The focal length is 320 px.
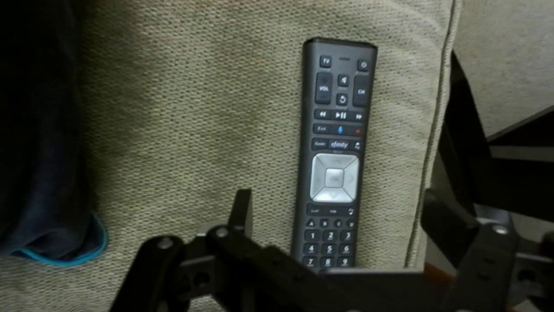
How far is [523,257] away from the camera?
11.1 centimetres

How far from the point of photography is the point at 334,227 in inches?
8.77

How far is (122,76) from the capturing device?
0.211 meters

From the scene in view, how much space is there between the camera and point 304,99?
0.216m

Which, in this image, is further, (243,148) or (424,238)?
(424,238)

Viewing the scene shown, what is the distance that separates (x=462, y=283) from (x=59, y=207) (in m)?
0.195

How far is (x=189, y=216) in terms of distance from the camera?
231 millimetres

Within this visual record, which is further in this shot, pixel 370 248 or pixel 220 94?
pixel 370 248

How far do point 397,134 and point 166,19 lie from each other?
18.7cm

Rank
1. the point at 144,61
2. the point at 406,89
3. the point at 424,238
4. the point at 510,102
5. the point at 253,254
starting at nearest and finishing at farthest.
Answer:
the point at 253,254 < the point at 144,61 < the point at 406,89 < the point at 424,238 < the point at 510,102

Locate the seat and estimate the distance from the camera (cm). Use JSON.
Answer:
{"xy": [194, 142], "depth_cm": 22.6}

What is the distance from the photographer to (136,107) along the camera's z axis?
0.704 ft

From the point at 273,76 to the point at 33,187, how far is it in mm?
156

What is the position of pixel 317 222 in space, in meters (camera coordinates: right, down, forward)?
(0.027, 0.044, 0.221)

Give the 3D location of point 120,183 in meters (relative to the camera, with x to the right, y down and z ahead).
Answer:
(-0.110, 0.018, 0.221)

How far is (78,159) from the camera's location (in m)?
0.198

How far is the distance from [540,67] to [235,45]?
2.708 feet

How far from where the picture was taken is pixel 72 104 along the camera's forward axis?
0.548ft
